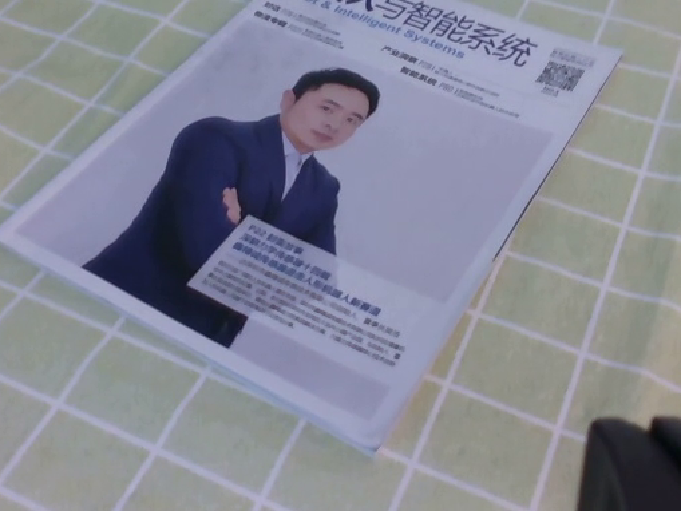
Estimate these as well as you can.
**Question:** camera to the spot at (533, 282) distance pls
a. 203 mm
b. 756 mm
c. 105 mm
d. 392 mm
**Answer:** d. 392 mm

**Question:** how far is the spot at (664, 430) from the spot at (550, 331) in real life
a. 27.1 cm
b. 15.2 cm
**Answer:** a. 27.1 cm

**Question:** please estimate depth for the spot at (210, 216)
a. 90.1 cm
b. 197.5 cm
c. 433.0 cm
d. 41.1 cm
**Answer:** d. 41.1 cm

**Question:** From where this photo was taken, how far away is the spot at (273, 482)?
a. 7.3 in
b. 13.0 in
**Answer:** b. 13.0 in

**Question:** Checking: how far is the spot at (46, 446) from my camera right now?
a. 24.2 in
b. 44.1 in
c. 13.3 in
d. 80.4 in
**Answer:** c. 13.3 in

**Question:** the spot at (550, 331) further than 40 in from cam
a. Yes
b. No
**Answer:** b. No

